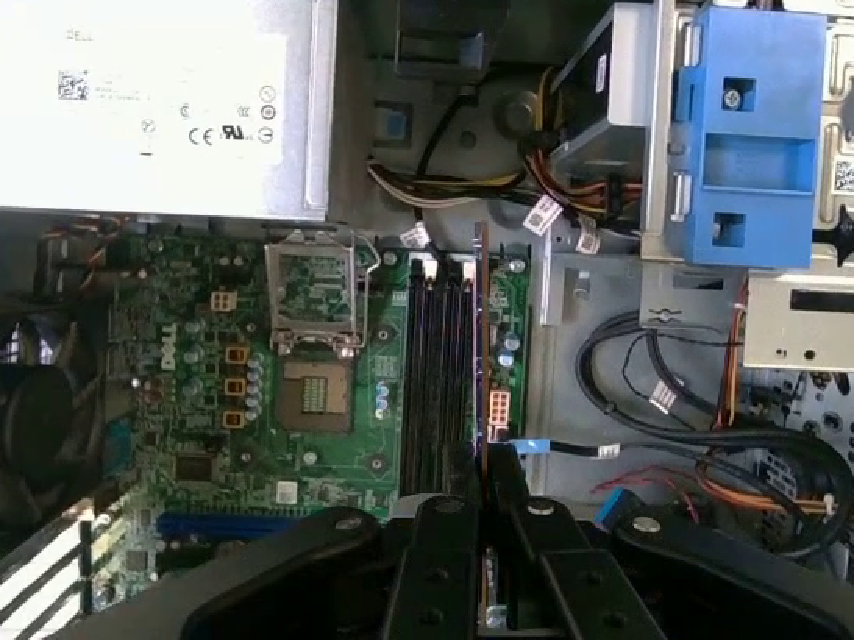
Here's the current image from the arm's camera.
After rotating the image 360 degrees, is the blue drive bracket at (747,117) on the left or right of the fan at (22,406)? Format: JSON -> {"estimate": "right"}
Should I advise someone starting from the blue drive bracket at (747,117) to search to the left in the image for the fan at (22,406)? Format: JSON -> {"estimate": "yes"}
